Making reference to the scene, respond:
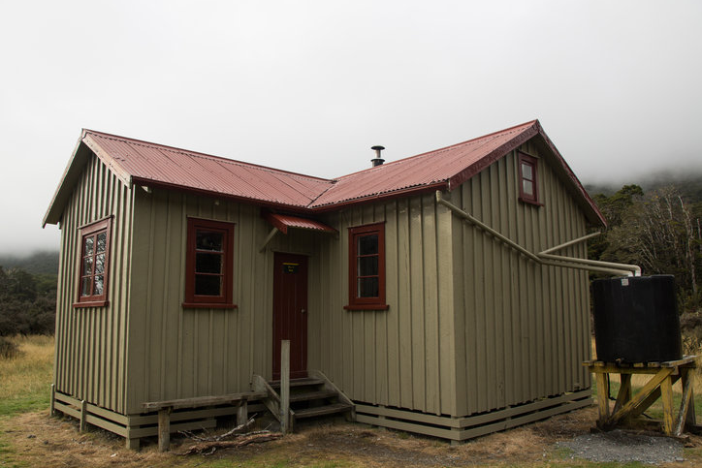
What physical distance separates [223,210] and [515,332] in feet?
17.1

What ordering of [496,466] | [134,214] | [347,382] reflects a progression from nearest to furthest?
[496,466], [134,214], [347,382]

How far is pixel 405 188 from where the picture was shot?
28.3ft

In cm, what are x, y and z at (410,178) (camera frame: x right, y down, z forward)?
(99, -92, 933)

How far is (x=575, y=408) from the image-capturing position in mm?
10585

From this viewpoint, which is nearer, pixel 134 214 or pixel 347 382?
pixel 134 214

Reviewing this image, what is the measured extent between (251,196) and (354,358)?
3256 mm

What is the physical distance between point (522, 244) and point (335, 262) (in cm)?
328

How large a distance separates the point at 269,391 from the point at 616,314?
5.33 metres

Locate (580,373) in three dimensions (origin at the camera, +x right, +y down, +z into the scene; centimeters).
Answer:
(445, 271, 1088)

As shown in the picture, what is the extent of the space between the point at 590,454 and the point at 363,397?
11.7 ft

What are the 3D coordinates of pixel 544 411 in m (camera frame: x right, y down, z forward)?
(3.36, 3.08, 9.73)

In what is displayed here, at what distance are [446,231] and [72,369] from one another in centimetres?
709

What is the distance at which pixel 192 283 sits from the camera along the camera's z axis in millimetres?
8610

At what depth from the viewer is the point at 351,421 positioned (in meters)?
9.38

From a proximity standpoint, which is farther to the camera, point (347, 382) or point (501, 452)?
point (347, 382)

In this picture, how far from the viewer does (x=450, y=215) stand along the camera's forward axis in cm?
831

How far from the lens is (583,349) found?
36.4ft

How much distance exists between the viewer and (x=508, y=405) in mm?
8889

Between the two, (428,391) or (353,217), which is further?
(353,217)

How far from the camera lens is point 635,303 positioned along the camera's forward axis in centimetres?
785

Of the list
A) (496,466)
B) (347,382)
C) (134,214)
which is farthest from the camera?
(347,382)

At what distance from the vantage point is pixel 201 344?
8.62 meters
